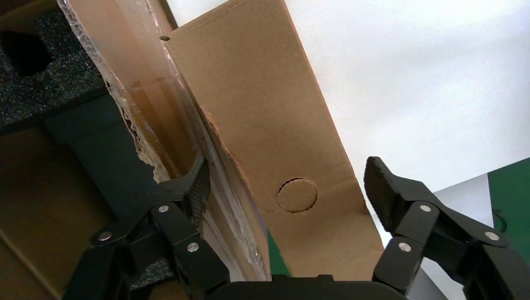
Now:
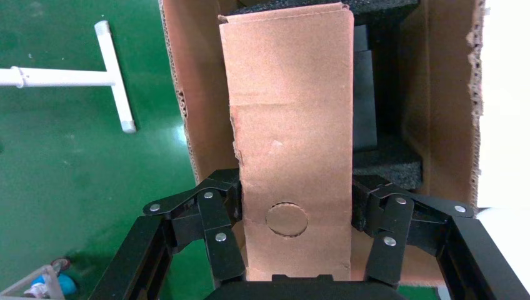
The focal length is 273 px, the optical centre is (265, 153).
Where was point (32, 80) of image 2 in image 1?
out of view
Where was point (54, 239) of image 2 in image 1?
out of view
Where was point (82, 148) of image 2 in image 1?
out of view
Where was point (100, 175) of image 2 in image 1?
out of view
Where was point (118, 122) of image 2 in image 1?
out of view
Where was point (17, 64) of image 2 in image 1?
out of view
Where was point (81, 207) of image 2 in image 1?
out of view
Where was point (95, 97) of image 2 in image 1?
out of view
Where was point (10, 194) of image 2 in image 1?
out of view
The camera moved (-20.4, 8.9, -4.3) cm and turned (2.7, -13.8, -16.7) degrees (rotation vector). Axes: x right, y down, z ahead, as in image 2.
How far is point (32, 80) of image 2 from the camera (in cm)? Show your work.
Same point in image 1: out of view, so can't triangulate
Depth ~ 86.9 cm
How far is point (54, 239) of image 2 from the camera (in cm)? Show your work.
Same point in image 1: out of view, so can't triangulate
Depth ~ 167.1 cm
